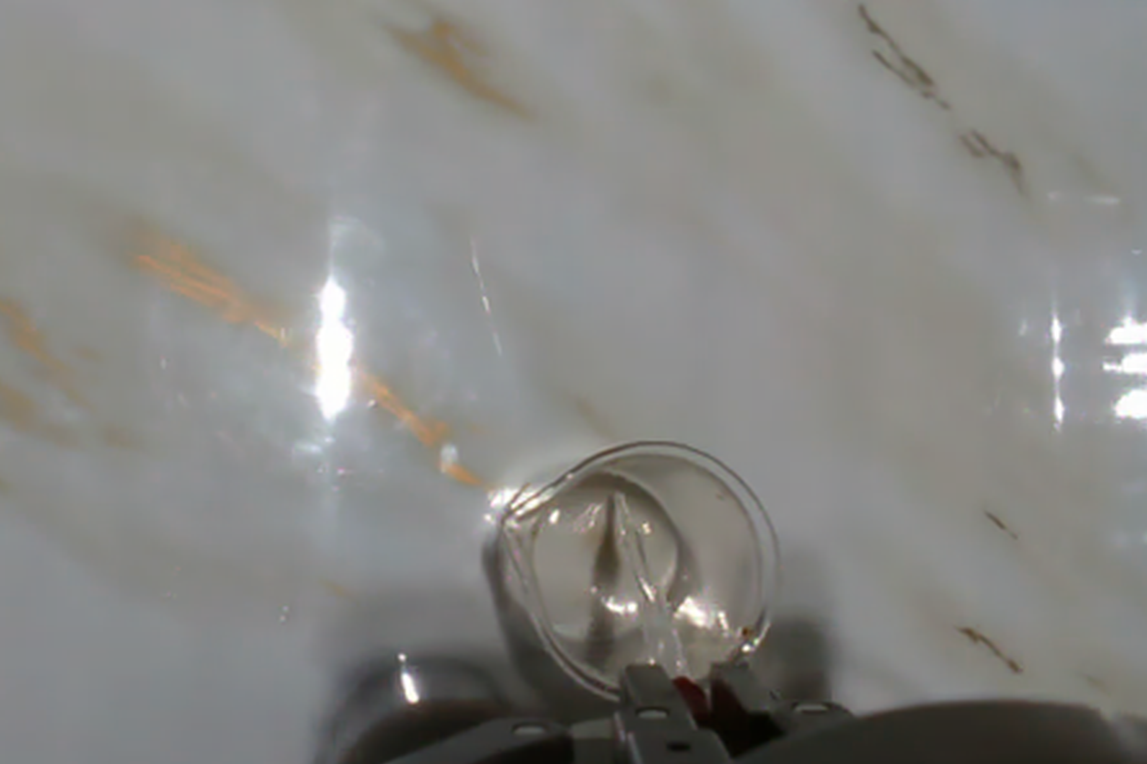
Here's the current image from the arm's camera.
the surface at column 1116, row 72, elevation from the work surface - 0.0 cm.
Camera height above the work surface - 32.4 cm.
